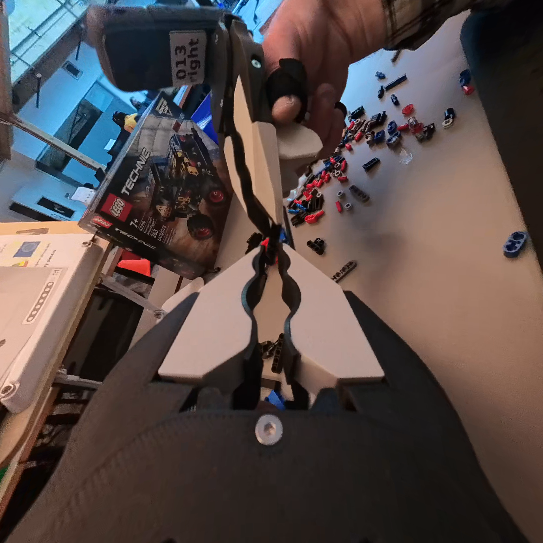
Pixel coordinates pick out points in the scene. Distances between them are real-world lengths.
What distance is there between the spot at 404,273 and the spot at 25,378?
about 36 cm
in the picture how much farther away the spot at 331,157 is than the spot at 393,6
about 13 cm
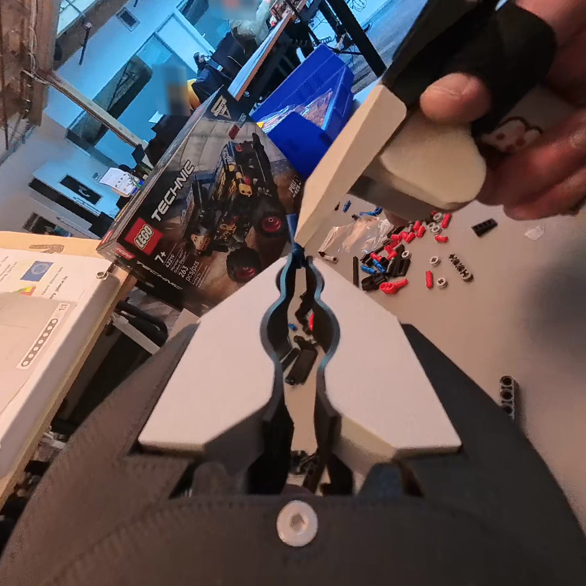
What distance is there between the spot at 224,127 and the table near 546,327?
about 42 cm
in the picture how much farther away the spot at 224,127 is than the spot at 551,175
about 30 cm
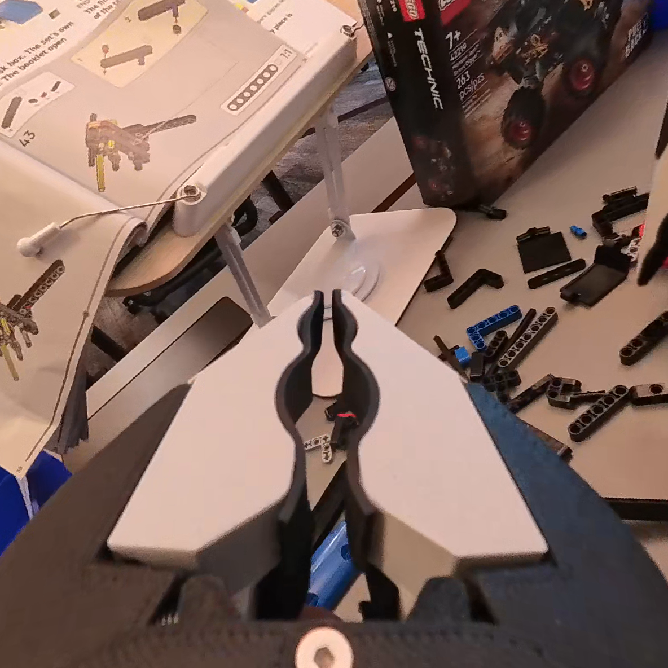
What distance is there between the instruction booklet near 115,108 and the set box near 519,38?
about 30 cm
